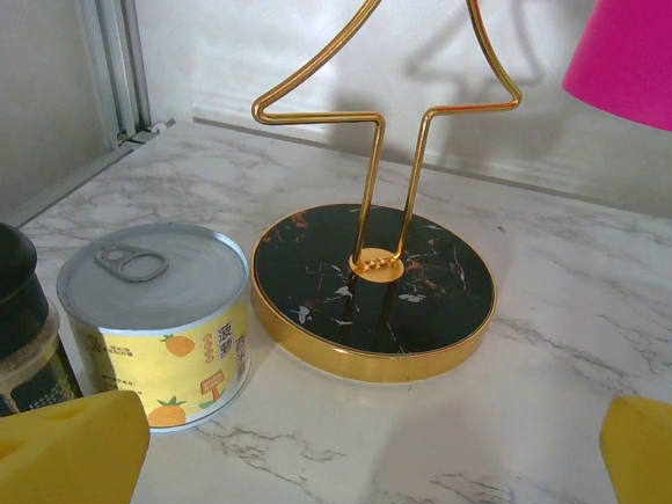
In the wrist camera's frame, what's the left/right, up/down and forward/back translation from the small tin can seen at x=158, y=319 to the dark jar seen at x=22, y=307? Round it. 2 cm left, 1 cm up, 5 cm back
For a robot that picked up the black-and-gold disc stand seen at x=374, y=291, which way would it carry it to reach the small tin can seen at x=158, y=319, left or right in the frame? left
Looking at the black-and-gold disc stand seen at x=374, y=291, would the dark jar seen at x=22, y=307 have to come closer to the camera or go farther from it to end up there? farther
